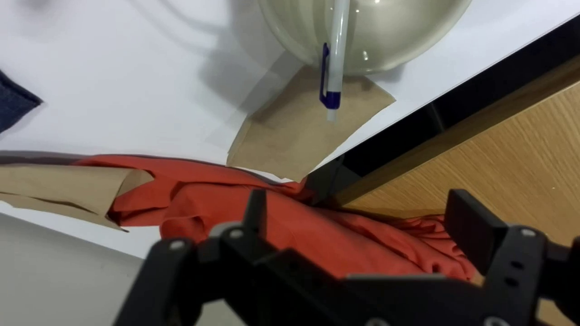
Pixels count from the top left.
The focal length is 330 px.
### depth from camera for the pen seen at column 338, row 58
The pen seen at column 338, row 58 sits about 8.8 inches away.

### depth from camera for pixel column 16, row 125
Pixel column 16, row 125 sits about 14.3 inches away.

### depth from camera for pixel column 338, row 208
Pixel column 338, row 208 sits about 20.5 inches away.

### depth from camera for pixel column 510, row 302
Pixel column 510, row 302 sits about 3.0 inches away.

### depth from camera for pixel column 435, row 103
Pixel column 435, row 103 sits about 14.9 inches away.

